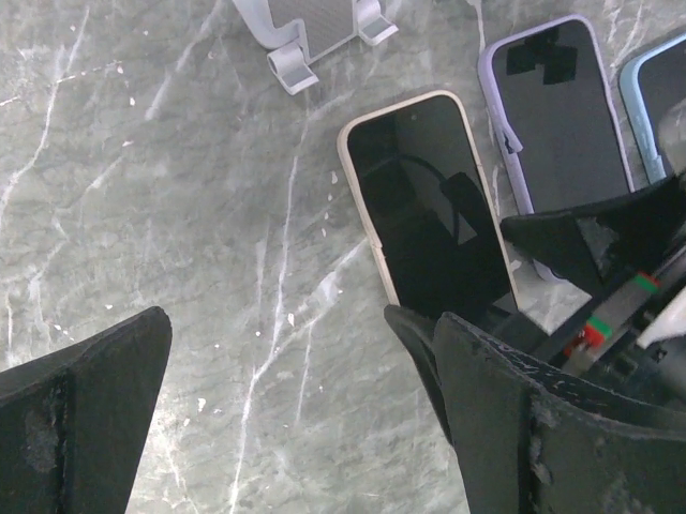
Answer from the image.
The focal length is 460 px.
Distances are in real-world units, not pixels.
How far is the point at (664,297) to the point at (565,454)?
approximately 101 mm
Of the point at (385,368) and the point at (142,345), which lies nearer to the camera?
the point at (142,345)
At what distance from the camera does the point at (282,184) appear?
approximately 251 mm
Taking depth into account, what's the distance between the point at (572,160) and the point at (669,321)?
approximately 175 mm
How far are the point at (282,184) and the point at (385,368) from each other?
approximately 125 mm
